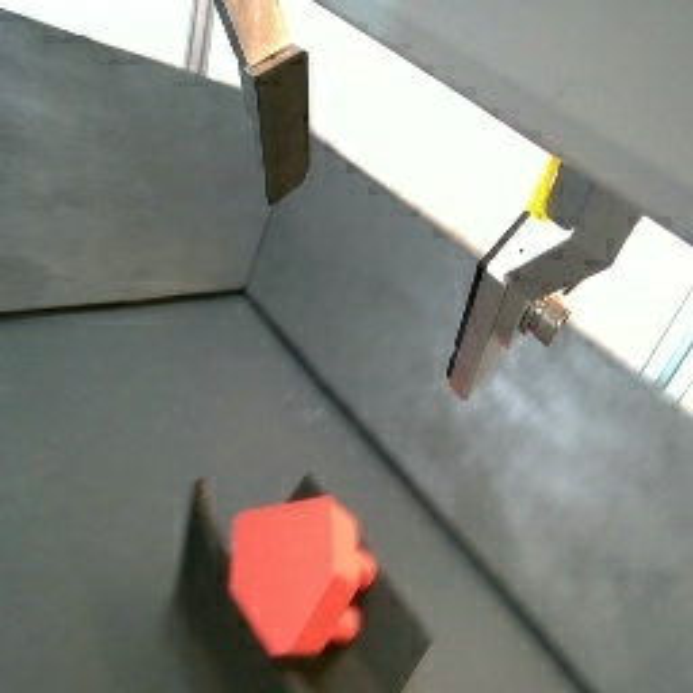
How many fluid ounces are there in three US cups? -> There are 24 US fluid ounces in three US cups.
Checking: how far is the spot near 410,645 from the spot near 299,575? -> 11.1 centimetres
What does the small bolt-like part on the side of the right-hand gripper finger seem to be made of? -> It seems to be made of shiny metal.
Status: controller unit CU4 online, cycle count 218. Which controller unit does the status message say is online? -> The controller unit that is online is CU4.
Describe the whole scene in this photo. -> Two gripper fingers reach down from the top into a grey bin with smooth walls. Below them, a bright red angular piece with two rounded bumps rests on or in a dark holder. The area beyond the bin walls is very bright and mostly washed out.
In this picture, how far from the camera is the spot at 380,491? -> 39.2 centimetres
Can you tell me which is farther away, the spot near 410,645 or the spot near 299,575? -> the spot near 410,645
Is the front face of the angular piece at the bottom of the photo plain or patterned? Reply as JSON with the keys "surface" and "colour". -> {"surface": "plain", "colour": "red"}
